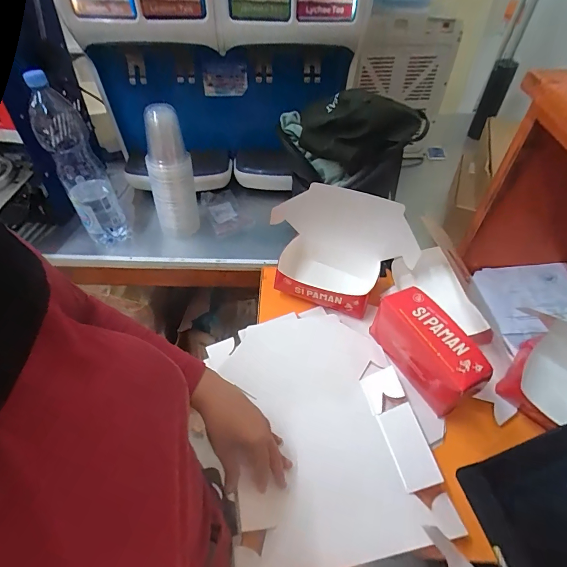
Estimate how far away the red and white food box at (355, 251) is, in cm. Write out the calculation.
Endpoints: (281, 253), (421, 253)
Real span ≈ 25.9 cm
Apparent span = 421 − 281 = 140 px
Focal length ≈ 360 px
Distance from the camera = focal length × real span / apparent span = 360 × 25.9 / 140 = 66.6 cm
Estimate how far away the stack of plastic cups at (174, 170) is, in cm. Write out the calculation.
Endpoints: (157, 103), (183, 237)
Real span ≈ 28.7 cm
Apparent span = √((183 − 157)² + (237 − 103)²) = 136 px
Distance from the camera = focal length × real span / apparent span = 360 × 28.7 / 136 = 76.0 cm
